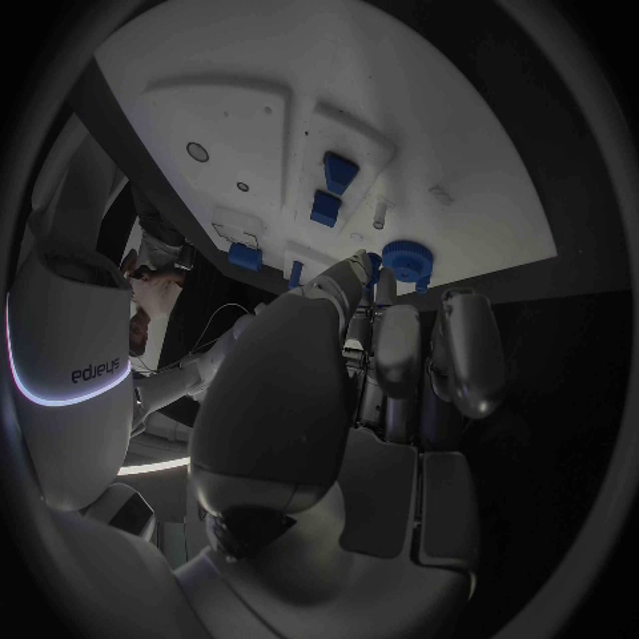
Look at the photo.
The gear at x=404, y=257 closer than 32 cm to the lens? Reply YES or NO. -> YES
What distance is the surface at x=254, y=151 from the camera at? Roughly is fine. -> 10 cm
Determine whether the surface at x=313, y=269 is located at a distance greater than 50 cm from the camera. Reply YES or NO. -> NO
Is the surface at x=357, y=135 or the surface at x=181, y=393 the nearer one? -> The surface at x=357, y=135
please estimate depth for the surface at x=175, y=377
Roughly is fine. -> 45 cm
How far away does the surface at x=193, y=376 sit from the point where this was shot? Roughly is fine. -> 49 cm
